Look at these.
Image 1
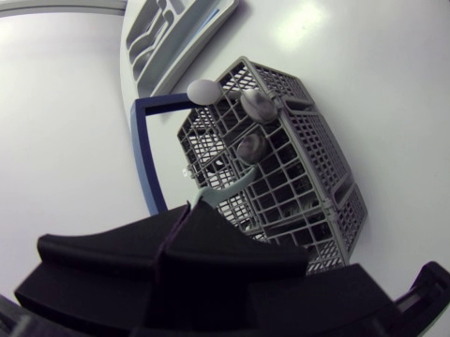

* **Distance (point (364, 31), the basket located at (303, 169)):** 8 inches
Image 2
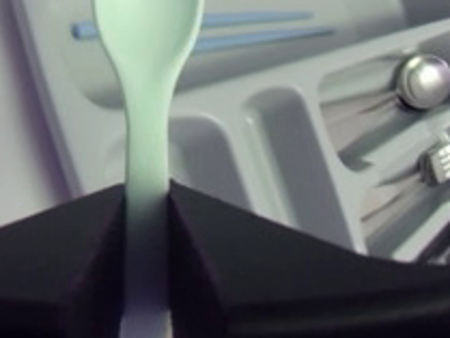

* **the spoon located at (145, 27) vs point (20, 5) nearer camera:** The spoon located at (145, 27)
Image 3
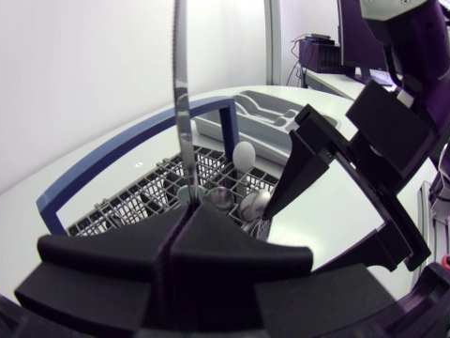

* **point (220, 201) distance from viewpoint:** 8 inches
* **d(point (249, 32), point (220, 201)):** 46 inches
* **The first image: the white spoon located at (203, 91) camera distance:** 8 inches
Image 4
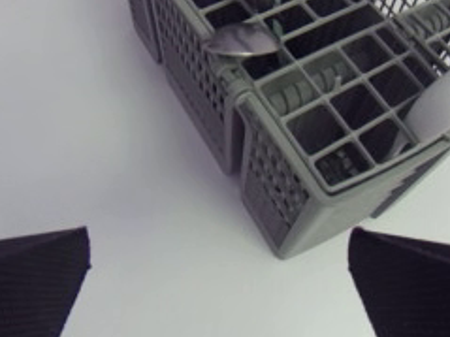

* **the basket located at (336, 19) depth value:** 7 inches
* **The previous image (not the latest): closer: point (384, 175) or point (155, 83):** Point (384, 175)
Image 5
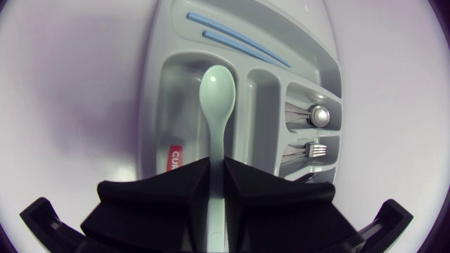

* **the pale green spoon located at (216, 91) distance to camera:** 4 inches
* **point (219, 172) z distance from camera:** 4 inches
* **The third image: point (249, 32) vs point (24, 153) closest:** Point (24, 153)
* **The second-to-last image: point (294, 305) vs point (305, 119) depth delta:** 3 inches
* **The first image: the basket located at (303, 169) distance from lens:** 7 inches
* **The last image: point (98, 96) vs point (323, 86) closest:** Point (98, 96)
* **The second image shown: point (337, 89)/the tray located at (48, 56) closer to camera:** The tray located at (48, 56)
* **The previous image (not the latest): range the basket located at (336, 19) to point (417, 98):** 2 inches
